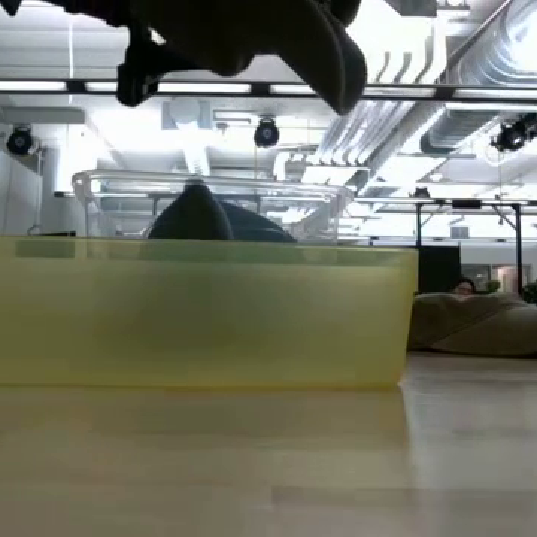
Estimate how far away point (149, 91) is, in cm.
47.2
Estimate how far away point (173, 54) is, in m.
0.413
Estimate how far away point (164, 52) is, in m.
0.414
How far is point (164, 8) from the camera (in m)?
0.469
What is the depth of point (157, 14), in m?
0.475
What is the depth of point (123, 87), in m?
0.437
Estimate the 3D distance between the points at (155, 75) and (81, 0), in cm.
8.3
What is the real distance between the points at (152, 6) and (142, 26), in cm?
1.8
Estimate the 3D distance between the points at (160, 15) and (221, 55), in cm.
10.9
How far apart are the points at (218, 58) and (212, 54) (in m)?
0.007
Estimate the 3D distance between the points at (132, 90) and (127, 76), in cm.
1.2
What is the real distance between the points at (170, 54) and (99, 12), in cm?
7.2
